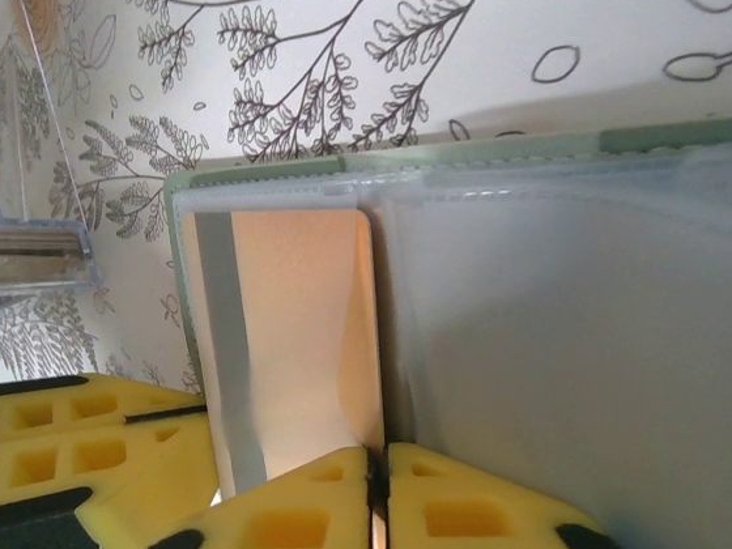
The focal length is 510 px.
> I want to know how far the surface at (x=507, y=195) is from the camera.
0.071 m
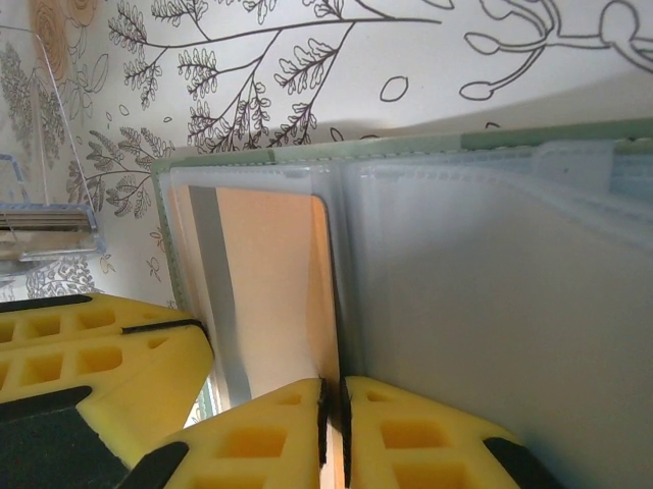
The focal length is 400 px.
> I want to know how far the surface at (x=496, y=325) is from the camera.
0.068 m
